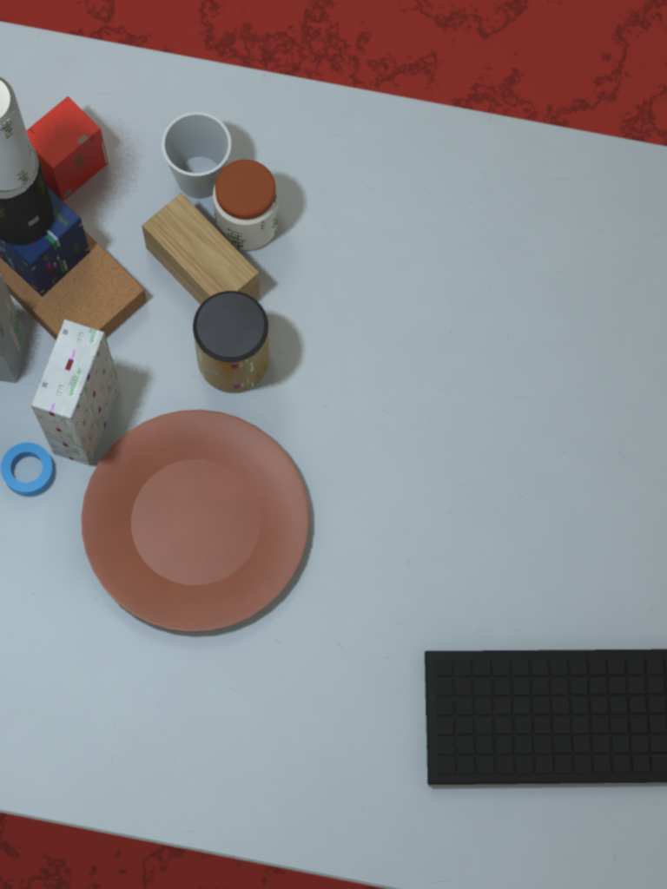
straight-line distance the can located at x=231, y=341 to the plate located at x=194, y=520 - 0.19 meters.
pixel x=230, y=105 camera depth - 1.94 meters.
3D dist the cup located at x=196, y=152 to pixel x=583, y=148 - 0.42 meters.
the plate located at x=194, y=520 z-depth - 1.81 meters.
straight-line distance the box located at x=68, y=148 to pixel x=267, y=223 - 0.22 meters.
